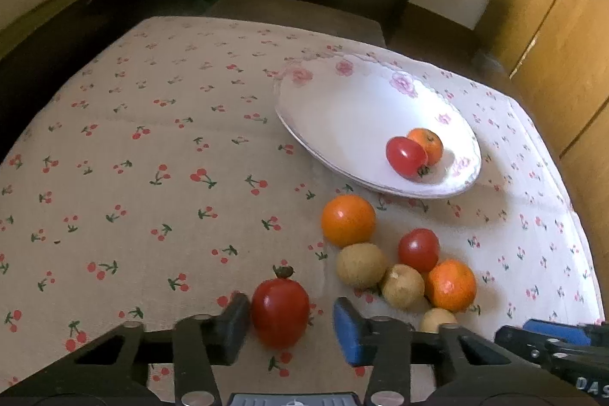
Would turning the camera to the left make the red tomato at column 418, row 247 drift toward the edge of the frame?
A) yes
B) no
A) yes
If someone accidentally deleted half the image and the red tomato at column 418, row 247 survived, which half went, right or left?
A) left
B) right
A) left
